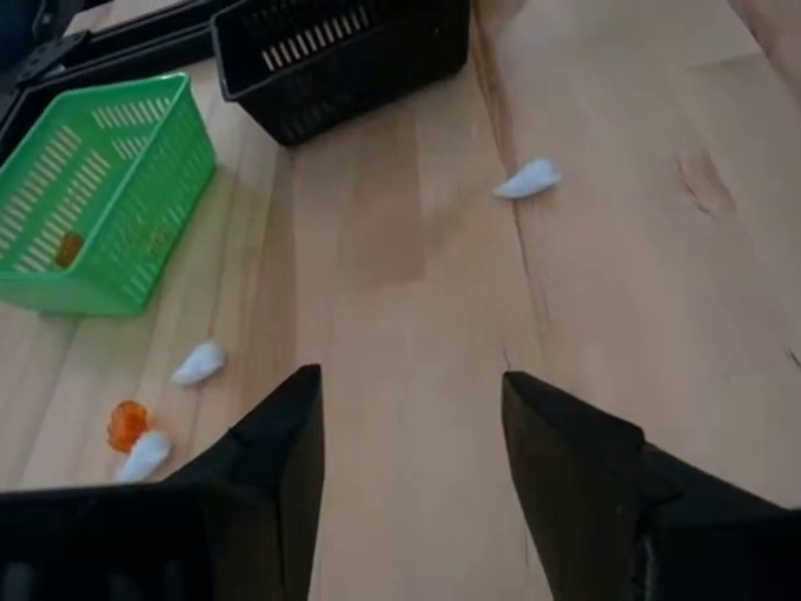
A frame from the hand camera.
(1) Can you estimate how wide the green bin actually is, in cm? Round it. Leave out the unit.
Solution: 16
